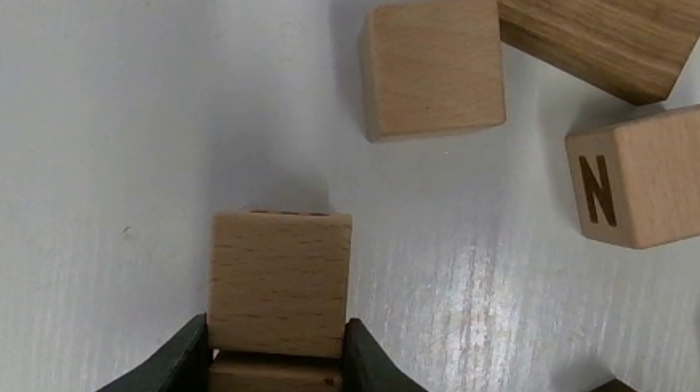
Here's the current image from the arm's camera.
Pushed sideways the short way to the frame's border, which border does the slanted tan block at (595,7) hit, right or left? right
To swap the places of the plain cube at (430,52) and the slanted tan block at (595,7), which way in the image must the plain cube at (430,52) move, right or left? right
